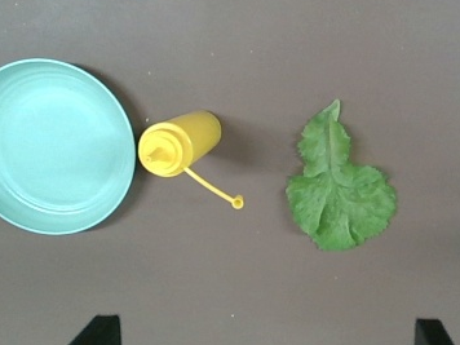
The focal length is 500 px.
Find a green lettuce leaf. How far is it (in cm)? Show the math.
Position in the image: (339, 185)
Opposite edges: (301, 136), (366, 239)
Size in pixels = √((366 − 301)² + (239 − 136)²) = 122 px
Real size ≈ 14.0 cm
Distance from the camera = focal length × real size ÷ size in pixels = 500 × 14.0 ÷ 122 = 57.4 cm
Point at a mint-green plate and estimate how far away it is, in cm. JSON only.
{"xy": [47, 146], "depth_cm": 56.7}
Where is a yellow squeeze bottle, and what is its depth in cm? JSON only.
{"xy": [180, 145], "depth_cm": 42.0}
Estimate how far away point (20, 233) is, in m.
0.59
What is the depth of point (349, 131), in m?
0.56
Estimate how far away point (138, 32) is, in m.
0.55
